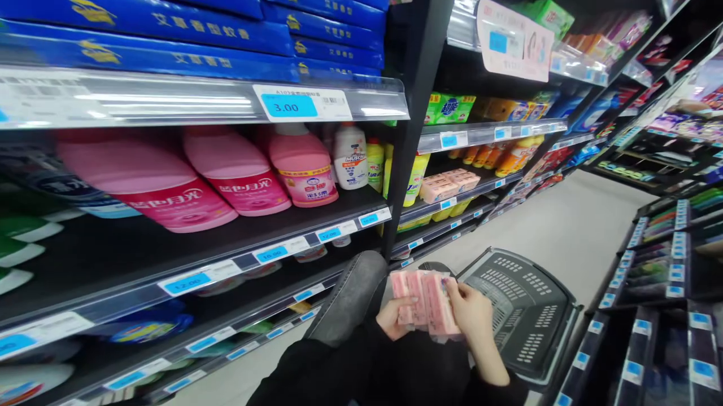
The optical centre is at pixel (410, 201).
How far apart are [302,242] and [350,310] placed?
0.716 ft

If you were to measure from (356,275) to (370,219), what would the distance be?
200 mm

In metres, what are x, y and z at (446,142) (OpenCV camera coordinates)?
(0.070, -0.151, 0.349)

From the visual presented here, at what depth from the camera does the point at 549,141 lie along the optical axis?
0.785 meters

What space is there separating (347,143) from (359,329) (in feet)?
1.509

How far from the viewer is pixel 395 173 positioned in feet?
1.177

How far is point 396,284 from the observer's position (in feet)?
1.153

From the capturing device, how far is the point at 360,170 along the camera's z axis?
45.1 cm

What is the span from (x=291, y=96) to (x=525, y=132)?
1.916ft

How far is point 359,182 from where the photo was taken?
18.61 inches

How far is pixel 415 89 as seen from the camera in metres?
0.227

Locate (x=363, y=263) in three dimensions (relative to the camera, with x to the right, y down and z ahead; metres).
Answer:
(-0.128, 0.224, 0.498)

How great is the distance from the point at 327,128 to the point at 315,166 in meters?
0.128

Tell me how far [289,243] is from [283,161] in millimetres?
199

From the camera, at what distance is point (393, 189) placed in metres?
0.390

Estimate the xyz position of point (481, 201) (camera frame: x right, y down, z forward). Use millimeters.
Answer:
(438, 4, 1117)

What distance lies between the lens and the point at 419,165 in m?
0.431

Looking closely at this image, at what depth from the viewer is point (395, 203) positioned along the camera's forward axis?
0.423 metres
